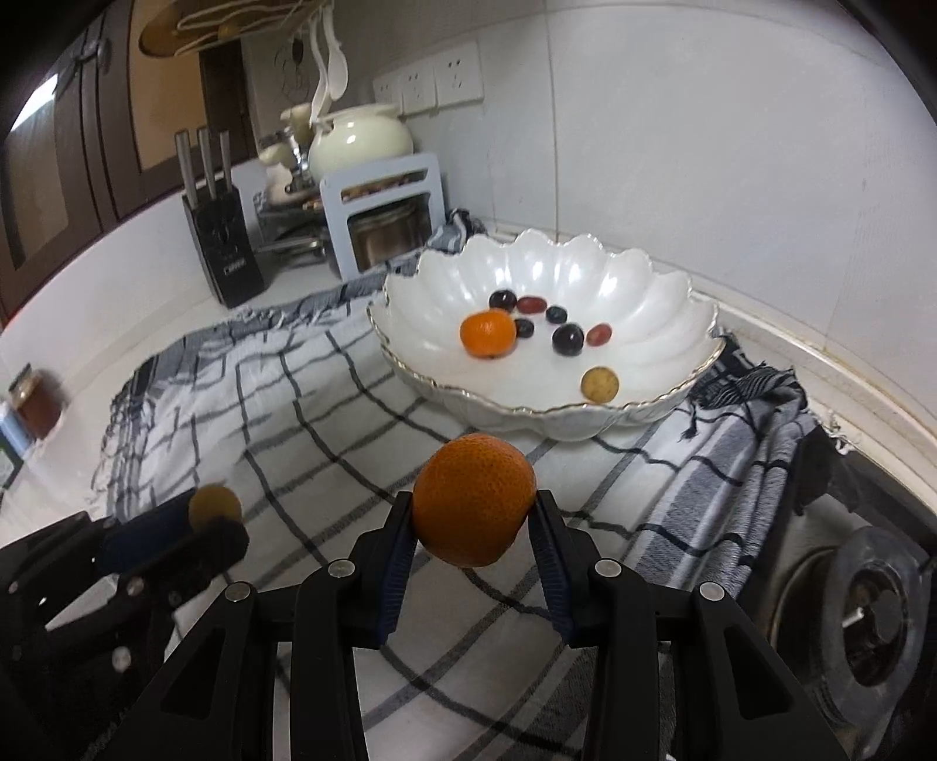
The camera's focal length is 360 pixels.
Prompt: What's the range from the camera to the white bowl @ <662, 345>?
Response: It's roughly 28.6 cm from the lens.

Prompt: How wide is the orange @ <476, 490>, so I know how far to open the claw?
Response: That'd be about 3.5 cm.

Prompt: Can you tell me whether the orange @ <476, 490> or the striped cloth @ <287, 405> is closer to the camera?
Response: The orange is in front.

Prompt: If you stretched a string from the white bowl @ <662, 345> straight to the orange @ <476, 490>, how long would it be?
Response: Around 25.9 cm.

